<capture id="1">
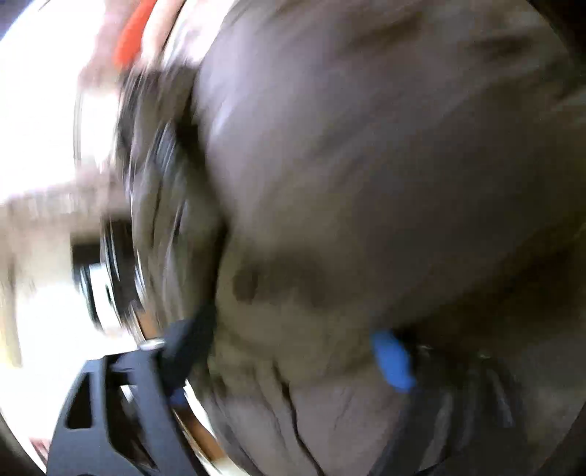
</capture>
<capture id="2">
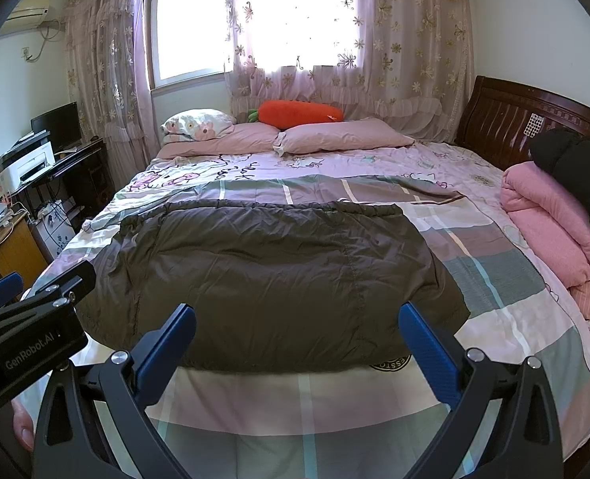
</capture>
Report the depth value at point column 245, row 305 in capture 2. 0.9ft
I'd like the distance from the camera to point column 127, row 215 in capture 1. 5.1ft
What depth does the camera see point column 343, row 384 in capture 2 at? 0.9ft
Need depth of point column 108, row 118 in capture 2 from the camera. 3.8ft
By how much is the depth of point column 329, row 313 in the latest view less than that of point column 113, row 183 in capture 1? 3.1ft
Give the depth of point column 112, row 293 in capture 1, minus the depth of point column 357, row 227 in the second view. 2.7ft
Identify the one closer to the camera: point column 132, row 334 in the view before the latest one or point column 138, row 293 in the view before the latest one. point column 132, row 334 in the view before the latest one
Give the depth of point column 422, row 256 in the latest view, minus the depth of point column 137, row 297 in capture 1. -3.3ft
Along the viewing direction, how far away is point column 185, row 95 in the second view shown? 4.2ft
